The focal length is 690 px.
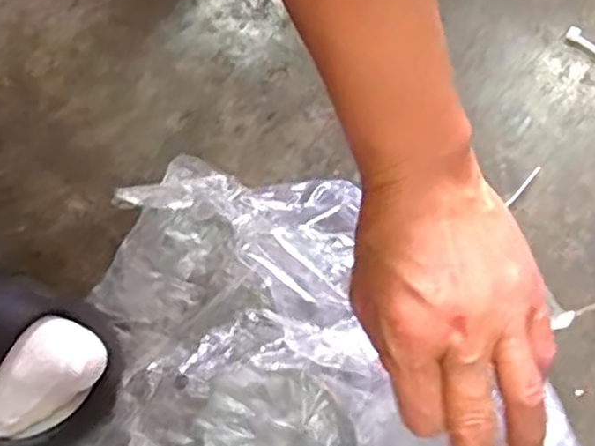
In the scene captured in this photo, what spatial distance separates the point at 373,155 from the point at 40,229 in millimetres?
281

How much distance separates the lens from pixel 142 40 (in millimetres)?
543

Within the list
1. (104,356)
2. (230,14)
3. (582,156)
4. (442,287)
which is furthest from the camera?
(230,14)

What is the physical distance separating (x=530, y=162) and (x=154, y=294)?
0.892 feet

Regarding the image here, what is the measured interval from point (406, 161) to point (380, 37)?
0.196 ft

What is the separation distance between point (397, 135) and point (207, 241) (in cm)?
19.9

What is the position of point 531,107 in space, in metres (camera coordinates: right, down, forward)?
(0.168, -0.082, 0.488)

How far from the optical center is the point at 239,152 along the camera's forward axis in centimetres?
50.6

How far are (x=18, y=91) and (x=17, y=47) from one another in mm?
38

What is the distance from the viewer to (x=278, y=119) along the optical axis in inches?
20.07

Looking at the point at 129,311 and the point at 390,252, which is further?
the point at 129,311

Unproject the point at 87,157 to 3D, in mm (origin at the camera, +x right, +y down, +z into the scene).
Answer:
(-151, -47, 512)

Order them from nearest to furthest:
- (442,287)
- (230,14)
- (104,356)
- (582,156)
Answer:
(442,287), (104,356), (582,156), (230,14)

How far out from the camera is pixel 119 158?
508mm

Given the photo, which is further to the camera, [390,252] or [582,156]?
[582,156]

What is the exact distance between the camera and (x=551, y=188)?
18.40 inches

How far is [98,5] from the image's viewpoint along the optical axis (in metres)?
0.56

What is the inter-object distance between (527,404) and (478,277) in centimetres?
6.1

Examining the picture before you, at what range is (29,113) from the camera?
1.749ft

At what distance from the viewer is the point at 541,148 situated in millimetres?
478

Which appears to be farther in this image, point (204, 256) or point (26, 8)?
point (26, 8)

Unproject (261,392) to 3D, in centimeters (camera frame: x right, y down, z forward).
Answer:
(-2.3, 10.7, 43.8)

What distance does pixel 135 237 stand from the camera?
0.48 meters
